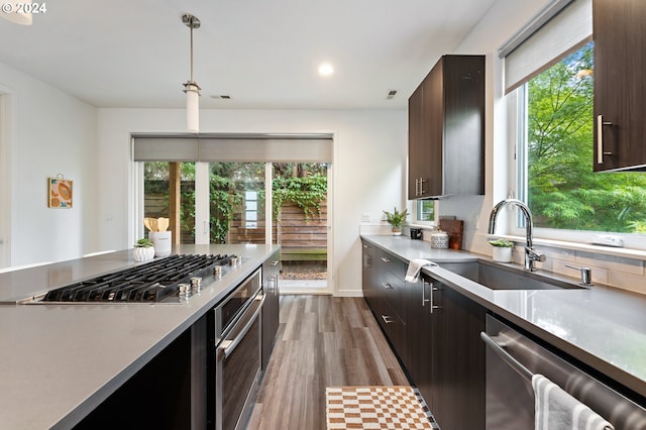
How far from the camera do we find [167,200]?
475cm

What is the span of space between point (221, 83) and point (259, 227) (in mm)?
2015

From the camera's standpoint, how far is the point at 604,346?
27.7 inches

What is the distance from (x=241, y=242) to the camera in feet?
15.6

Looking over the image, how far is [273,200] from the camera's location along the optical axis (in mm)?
4789

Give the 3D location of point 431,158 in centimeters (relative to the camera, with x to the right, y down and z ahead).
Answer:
(87, -45, 260)

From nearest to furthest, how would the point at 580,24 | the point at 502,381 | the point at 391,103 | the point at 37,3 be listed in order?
the point at 502,381
the point at 580,24
the point at 37,3
the point at 391,103

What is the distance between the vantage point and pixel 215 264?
1.66m

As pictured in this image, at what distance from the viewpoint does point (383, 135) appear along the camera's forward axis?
4.57 metres

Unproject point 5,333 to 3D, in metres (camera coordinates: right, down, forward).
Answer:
(-0.74, 0.27, 0.75)

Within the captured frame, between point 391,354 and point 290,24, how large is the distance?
2759 mm

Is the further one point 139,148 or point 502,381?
point 139,148

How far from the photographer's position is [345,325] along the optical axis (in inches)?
131

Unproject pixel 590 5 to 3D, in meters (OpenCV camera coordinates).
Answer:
(1.28, -1.00, 1.55)

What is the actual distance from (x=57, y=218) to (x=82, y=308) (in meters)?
3.77

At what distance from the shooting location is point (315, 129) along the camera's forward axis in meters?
4.53

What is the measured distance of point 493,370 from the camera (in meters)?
1.10

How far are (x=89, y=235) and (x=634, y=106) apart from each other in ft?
17.6

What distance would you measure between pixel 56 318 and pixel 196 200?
3.96m

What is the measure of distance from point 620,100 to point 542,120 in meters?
1.06

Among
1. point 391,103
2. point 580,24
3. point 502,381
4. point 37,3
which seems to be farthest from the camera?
point 391,103

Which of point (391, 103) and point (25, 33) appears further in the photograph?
point (391, 103)

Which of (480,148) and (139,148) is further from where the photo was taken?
(139,148)
